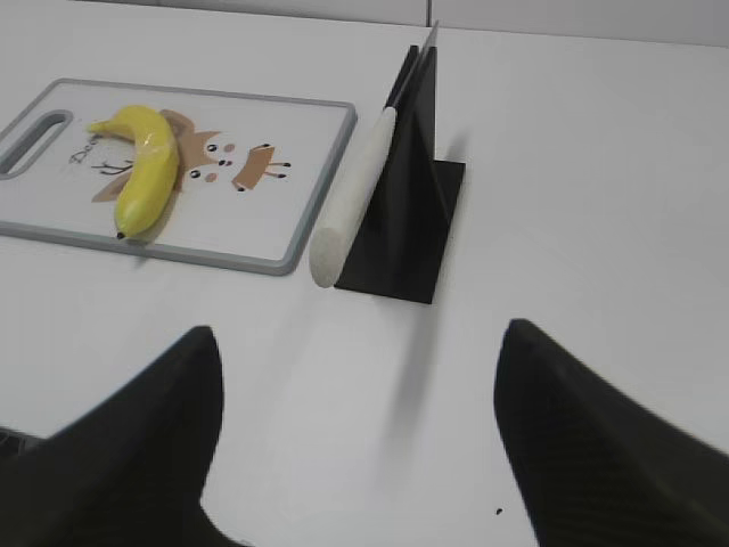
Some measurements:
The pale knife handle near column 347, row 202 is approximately 2 centimeters in width.
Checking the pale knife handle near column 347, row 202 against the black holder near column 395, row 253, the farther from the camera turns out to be the black holder.
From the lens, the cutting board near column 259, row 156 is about 53 centimeters away.
